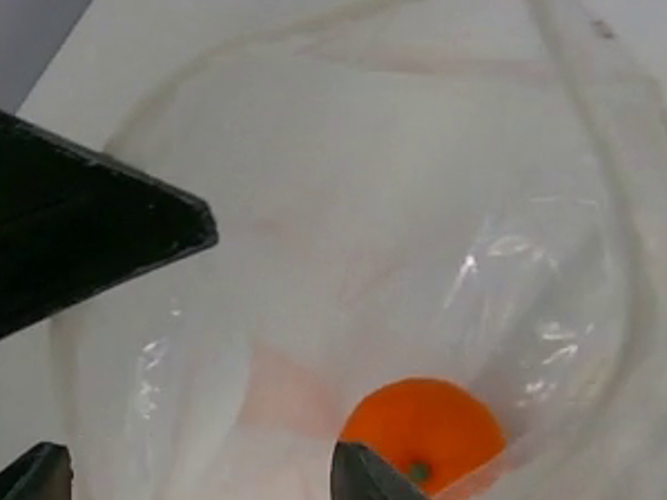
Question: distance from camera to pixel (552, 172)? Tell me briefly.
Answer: The image puts pixel (552, 172) at a depth of 48.2 cm.

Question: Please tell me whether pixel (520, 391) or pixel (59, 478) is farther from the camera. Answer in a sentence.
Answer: From the camera's viewpoint, the farther of pixel (520, 391) and pixel (59, 478) is pixel (520, 391).

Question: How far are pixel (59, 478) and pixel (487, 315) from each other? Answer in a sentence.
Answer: The vector from pixel (59, 478) to pixel (487, 315) has a length of 35.6 cm.

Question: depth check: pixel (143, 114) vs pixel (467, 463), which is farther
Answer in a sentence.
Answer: When pixel (143, 114) and pixel (467, 463) are compared by camera distance, the farther is pixel (143, 114).

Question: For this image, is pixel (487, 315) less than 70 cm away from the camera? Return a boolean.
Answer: True

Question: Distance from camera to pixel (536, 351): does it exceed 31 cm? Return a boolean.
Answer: True

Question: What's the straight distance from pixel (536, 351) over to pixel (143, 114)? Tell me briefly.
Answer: distance from pixel (536, 351) to pixel (143, 114) is roughly 33.7 cm

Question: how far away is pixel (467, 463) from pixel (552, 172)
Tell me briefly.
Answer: The estimated distance from pixel (467, 463) to pixel (552, 172) is 17.3 cm.

